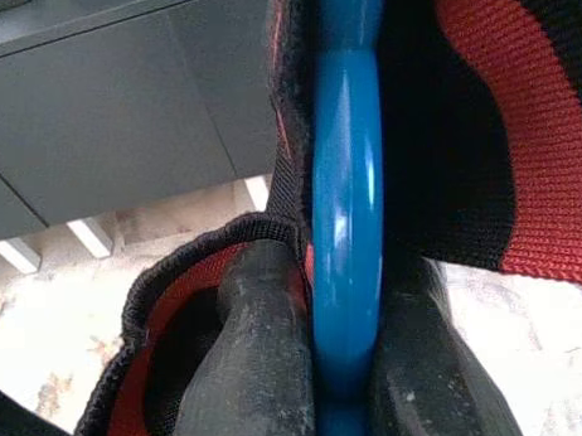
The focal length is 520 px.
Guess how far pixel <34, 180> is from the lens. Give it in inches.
35.8 inches

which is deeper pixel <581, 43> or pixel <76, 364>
pixel <76, 364>

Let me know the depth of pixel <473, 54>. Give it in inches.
2.8 inches

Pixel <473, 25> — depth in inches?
2.7 inches

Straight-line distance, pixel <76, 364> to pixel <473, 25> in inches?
43.3 inches

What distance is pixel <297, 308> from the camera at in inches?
2.8 inches

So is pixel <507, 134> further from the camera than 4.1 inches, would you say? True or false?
false

